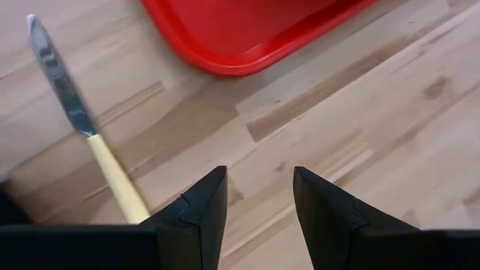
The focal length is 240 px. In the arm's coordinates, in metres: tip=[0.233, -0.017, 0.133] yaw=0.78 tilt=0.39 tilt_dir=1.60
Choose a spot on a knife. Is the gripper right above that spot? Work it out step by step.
Knife: at (112, 169)
Spot straight below the gripper: (215, 147)
Offset right in the picture ≈ -0.095 m
Offset up in the picture ≈ -0.017 m
Picture right, in the arm's axes = (cos(yaw), sin(yaw)) = (cos(0.78), sin(0.78)) = (0.711, 0.703)
Picture up, in the arm's axes = (-sin(yaw), cos(yaw)) = (-0.703, 0.711)
Move = offset right × picture right + offset up × picture up = -0.095 × (0.711, 0.703) + (-0.017) × (-0.703, 0.711) = (-0.056, -0.079) m
Target = tip + move = (0.233, -0.017) + (-0.056, -0.079) = (0.177, -0.096) m
Length of the move = √((-0.056)² + (-0.079)²) = 0.097 m
Lined up (within 0.02 m)? 0.097 ≥ 0.02, so no
